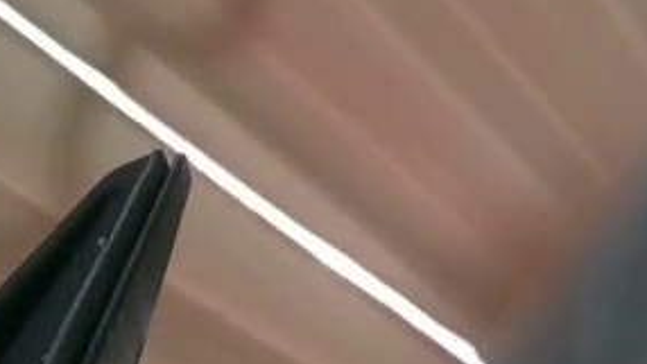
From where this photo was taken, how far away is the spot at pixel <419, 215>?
about 29.8in
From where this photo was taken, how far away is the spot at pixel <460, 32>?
about 28.1in
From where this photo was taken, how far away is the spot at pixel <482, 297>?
about 32.0in
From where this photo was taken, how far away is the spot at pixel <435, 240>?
about 29.9in
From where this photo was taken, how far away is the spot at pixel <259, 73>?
about 25.6in
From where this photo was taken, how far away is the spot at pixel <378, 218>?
about 27.6in
